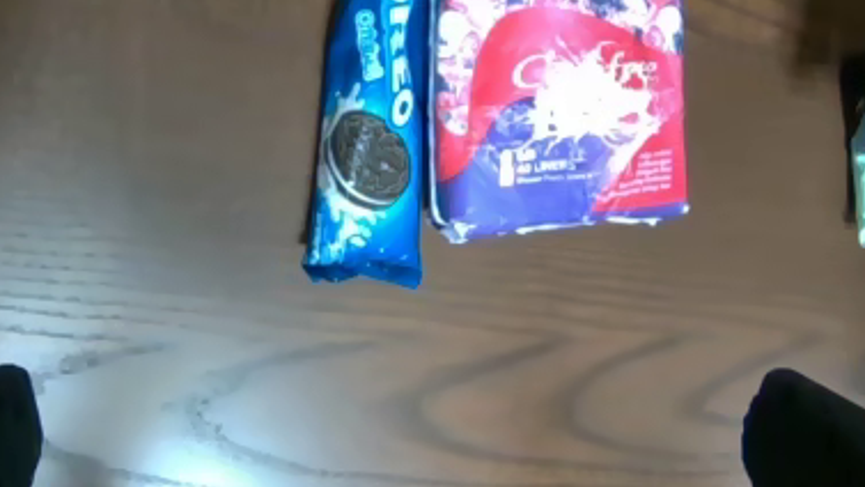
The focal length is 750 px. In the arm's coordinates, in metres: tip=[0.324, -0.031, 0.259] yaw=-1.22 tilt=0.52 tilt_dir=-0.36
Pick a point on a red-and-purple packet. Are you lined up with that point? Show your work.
Red-and-purple packet: at (556, 40)
Where the gripper would land: (185, 182)
Gap right in the picture: about 0.158 m
Gap up in the picture: about 0.066 m
Picture right, in the arm's axes = (cos(yaw), sin(yaw)) = (cos(-1.22), sin(-1.22)) = (0.344, -0.939)
Picture up, in the arm's axes = (-sin(yaw), cos(yaw)) = (0.939, 0.344)
Move = gap right * picture right + gap up * picture up = 0.158 * (0.344, -0.939) + 0.066 * (0.939, 0.344) = (0.116, -0.126) m
Goal = tip + move = (0.324, -0.031) + (0.116, -0.126) = (0.440, -0.157) m
Distance to move = sqrt(0.116^2 + (-0.126)^2) = 0.171 m
Lined up (within 0.02 m)? 0.171 >= 0.02, so no
